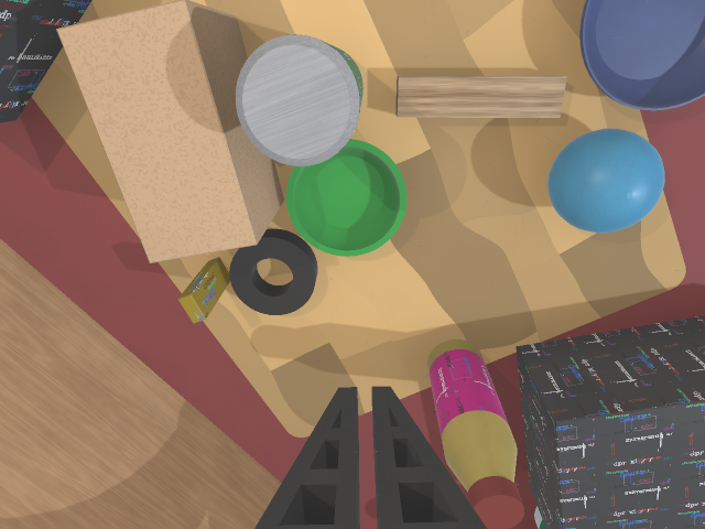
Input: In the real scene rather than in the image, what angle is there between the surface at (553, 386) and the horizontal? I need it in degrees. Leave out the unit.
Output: 90
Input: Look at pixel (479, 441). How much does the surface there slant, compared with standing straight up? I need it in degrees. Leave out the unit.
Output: 20
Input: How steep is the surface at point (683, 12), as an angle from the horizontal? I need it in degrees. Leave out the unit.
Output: 0
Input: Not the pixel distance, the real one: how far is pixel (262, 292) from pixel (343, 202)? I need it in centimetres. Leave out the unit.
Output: 9.4
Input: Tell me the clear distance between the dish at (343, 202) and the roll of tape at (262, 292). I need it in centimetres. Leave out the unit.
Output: 1.1
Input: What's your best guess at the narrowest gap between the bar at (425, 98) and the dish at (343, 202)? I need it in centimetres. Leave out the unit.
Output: 2.3
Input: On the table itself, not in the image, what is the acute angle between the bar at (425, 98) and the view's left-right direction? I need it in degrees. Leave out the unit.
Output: 0
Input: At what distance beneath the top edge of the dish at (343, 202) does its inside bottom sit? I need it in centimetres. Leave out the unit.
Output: 2.0
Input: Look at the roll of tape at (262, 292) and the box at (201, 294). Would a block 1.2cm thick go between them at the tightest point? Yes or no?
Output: no
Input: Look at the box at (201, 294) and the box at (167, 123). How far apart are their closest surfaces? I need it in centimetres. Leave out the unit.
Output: 3.5
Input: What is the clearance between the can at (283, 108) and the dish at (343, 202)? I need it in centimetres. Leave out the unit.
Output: 0.5
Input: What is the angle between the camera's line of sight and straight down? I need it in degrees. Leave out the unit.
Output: 24
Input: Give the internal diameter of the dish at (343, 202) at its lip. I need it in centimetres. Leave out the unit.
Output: 7.4
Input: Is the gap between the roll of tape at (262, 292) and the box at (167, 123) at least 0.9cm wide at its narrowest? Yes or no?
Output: yes
